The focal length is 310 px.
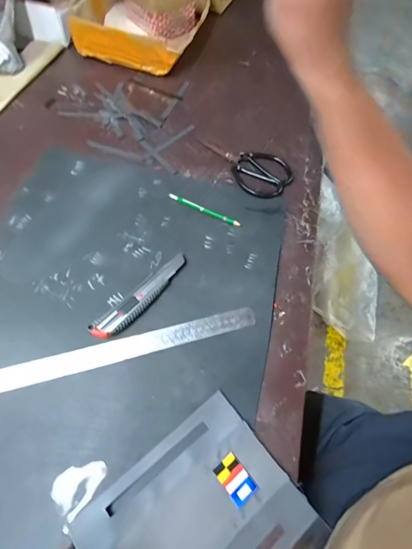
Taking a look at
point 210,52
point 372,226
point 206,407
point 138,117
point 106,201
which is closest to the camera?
point 372,226

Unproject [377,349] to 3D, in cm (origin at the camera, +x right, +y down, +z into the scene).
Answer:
(68.8, 30.2, 125.6)

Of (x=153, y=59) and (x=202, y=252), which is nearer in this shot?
(x=202, y=252)

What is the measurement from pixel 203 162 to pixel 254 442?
1.585 ft

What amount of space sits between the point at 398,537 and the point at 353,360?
1.00m

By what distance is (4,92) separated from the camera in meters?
0.67

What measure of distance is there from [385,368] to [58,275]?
4.008 feet

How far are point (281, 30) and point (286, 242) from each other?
12.12 inches

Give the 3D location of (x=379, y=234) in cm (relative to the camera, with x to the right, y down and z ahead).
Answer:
(18.2, -4.2, 32.8)

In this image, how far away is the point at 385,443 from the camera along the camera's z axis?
458mm

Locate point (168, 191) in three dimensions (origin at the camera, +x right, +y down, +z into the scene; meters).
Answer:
(-0.067, -0.149, 0.566)

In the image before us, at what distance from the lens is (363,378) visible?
1.19 meters

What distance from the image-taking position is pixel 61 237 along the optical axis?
0.52 metres

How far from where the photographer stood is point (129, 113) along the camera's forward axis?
2.161 feet

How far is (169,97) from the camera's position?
2.361 feet

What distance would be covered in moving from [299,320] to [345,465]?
0.732ft

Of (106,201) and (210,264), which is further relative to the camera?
(106,201)

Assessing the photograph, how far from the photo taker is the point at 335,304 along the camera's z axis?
4.169 feet

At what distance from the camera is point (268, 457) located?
37.8 centimetres

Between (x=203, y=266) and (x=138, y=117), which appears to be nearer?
(x=203, y=266)

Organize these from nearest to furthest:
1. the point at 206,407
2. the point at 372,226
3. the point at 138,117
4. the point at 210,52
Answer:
the point at 372,226 → the point at 206,407 → the point at 138,117 → the point at 210,52

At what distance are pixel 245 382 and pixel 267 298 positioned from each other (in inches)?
5.05

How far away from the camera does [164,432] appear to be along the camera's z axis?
385 mm
